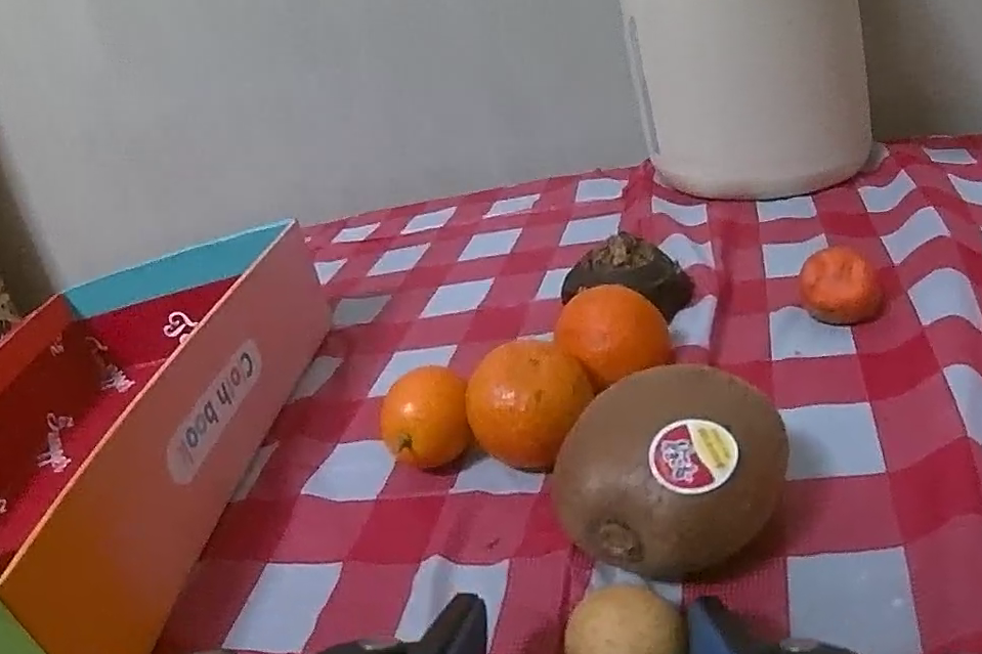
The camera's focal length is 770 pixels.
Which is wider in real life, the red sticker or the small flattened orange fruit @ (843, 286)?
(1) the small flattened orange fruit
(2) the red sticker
(1) the small flattened orange fruit

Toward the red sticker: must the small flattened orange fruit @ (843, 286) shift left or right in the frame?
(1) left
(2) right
(1) left

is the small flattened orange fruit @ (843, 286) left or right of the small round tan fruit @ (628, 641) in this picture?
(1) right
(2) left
(1) right

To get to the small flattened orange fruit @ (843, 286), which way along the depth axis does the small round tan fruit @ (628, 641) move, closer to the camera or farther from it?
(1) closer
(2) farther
(2) farther

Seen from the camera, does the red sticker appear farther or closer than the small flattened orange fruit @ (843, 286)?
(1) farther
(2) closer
(2) closer

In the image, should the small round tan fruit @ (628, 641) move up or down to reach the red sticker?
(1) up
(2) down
(1) up

